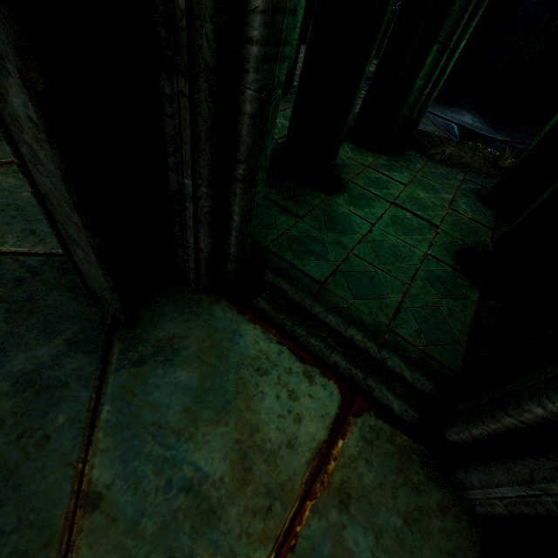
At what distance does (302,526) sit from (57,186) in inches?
89.4

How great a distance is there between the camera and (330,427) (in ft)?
6.55

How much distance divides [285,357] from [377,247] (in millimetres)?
2224

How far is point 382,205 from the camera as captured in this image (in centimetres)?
447

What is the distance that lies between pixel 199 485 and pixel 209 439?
237 mm

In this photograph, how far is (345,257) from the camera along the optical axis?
11.4ft

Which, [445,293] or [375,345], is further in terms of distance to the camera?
[445,293]

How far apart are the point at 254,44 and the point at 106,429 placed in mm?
2234

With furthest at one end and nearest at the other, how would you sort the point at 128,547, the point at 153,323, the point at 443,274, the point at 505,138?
the point at 505,138 > the point at 443,274 > the point at 153,323 > the point at 128,547

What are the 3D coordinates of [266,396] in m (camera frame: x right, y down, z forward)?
(-0.09, 0.86, 2.04)

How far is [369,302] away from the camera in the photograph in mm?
3080

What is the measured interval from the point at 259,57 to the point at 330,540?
100 inches

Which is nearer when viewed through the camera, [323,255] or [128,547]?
[128,547]

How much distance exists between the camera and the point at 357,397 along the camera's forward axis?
86.1 inches

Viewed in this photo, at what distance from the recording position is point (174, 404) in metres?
1.88

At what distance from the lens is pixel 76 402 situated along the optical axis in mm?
1777

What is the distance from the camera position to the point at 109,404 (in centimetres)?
181

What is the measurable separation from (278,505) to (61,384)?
1.57 m

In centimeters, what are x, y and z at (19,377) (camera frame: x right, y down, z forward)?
(-167, 64, 180)

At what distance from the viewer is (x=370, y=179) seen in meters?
4.94

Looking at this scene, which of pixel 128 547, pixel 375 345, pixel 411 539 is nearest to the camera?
pixel 128 547

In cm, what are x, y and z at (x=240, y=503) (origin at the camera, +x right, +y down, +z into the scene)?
(-23, 131, 162)

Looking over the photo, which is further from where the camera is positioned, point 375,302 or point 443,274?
point 443,274
